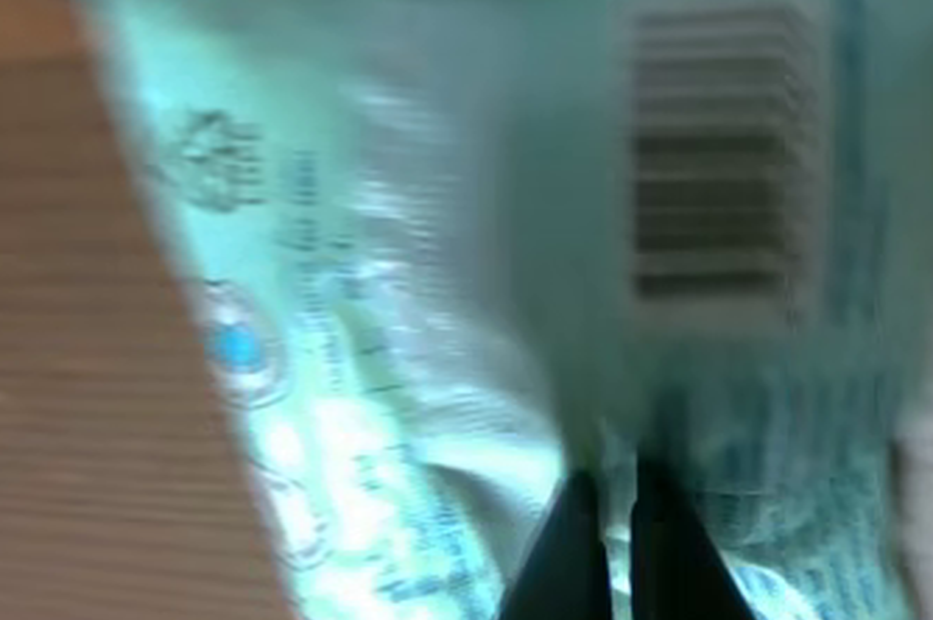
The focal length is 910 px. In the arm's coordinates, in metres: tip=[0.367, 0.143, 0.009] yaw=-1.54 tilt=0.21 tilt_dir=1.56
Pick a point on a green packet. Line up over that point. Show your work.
Green packet: at (534, 96)
Spot straight below the gripper: (635, 414)
Error right in the image ≈ -0.008 m
Error up in the image ≈ 0.045 m
Image right, in the arm's axes = (cos(yaw), sin(yaw)) = (cos(-1.54), sin(-1.54)) = (0.031, -1.000)
Image up, in the arm's axes = (-sin(yaw), cos(yaw)) = (1.000, 0.031)
Move = error right * image right + error up * image up = -0.008 * (0.031, -1.000) + 0.045 * (1.000, 0.031) = (0.045, 0.009) m
Goal = tip + move = (0.367, 0.143) + (0.045, 0.009) = (0.412, 0.152) m
Distance to move = sqrt(0.045^2 + 0.009^2) = 0.046 m
Lined up before the move (within 0.02 m)? 0.046 >= 0.02, so no
